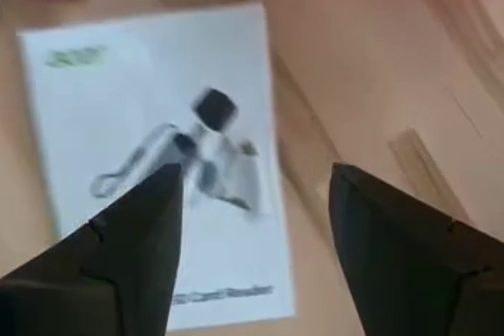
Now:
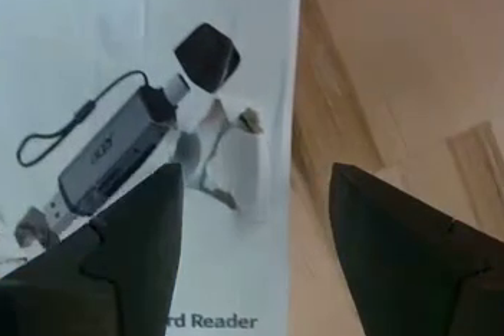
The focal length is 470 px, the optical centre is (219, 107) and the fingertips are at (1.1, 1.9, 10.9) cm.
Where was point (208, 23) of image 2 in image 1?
[211, 87]
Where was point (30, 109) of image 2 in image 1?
[100, 157]
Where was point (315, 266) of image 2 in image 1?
[309, 248]
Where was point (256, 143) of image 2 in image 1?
[253, 162]
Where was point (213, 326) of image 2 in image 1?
[242, 295]
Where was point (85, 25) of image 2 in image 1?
[133, 98]
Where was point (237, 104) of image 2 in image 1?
[238, 137]
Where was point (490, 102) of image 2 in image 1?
[409, 111]
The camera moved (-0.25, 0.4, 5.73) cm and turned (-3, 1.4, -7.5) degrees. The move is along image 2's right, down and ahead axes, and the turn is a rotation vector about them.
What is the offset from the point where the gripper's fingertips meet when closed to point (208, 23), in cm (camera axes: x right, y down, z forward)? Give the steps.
Same point in image 1: (211, 87)
Lens distortion: small
Corrected for the turn = (211, 87) rotated by (3, -1.4, 7.5) degrees = (204, 61)
Shift in y = 61 - 23 = 38 px
Pixels from centre = 61 - 107 = -46 px
Depth = (focal length * move down - pixels from centre * move ahead) / shift = (470 * 0.4 - (-46) * 5.73) / 38 = (188 - (-263.58)) / 38 = 451.58 / 38 = 11.9 cm
Right of the camera = (x - centre x) * depth / focal length = (208 - 219) * 11.9 / 470 = -0.3 cm
Down from the camera = (y - centre y) * depth / focal length = (23 - 107) * 11.9 / 470 = -2.1 cm
Offset = (right, down, depth) - fingertips = (-0.3, -2.1, 11.9) - (1.1, 1.9, 10.9) = (-1.4, -4.0, 1.0) cm
Between the fingers? no
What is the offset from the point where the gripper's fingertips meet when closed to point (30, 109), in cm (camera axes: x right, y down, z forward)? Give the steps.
Same point in image 1: (100, 157)
Lens distortion: small
Corrected for the turn = (100, 157) rotated by (3, -1.4, 7.5) degrees = (84, 116)
Shift in x = 84 - 30 = 54 px
Pixels from centre = 84 - 219 = -135 px
Depth = (focal length * move right - pixels from centre * move ahead) / shift = (470 * (-0.25) - (-135) * 5.73) / 54 = (-117.5 - (-773.55)) / 54 = 656.05 / 54 = 12.1 cm
Right of the camera = (x - centre x) * depth / focal length = (30 - 219) * 12.1 / 470 = -4.9 cm
Down from the camera = (y - centre y) * depth / focal length = (109 - 107) * 12.1 / 470 = 0.1 cm
Offset = (right, down, depth) - fingertips = (-4.9, 0.1, 12.1) - (1.1, 1.9, 10.9) = (-6.0, -1.8, 1.2) cm
Between the fingers? no
